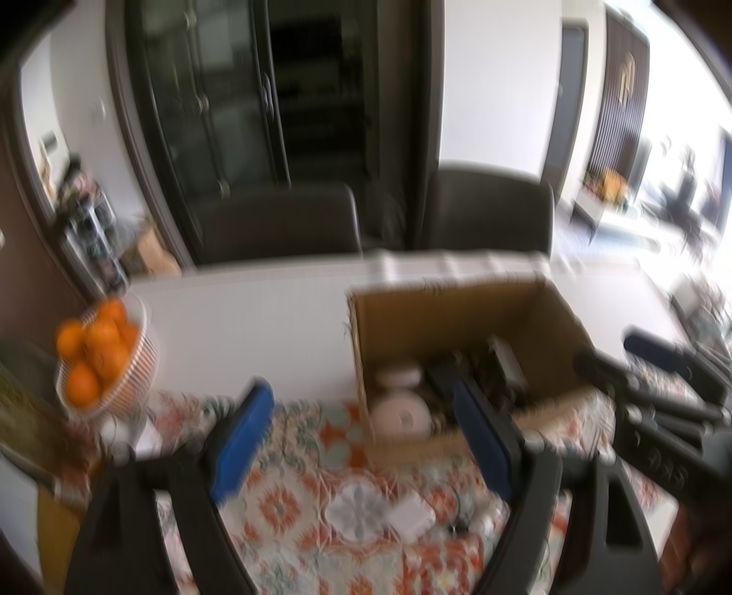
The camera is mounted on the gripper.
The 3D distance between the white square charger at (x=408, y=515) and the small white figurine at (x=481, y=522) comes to eight centimetres.
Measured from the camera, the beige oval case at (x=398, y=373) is thirty-three centimetres away.
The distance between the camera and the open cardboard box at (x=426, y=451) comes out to twenty-one centimetres.
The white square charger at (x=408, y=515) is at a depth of twenty-three centimetres.
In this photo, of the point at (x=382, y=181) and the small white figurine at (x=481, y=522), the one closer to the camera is the small white figurine at (x=481, y=522).
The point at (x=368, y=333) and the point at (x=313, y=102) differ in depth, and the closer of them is the point at (x=368, y=333).
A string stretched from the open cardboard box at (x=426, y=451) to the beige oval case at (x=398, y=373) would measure thirteen centimetres.
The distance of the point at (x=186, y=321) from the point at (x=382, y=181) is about one hundred thirty-three centimetres.
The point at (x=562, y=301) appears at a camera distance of twenty-six centimetres.
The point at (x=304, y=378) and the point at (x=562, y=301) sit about thirty-five centimetres from each other.
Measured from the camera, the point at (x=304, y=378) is thirty-eight centimetres away.
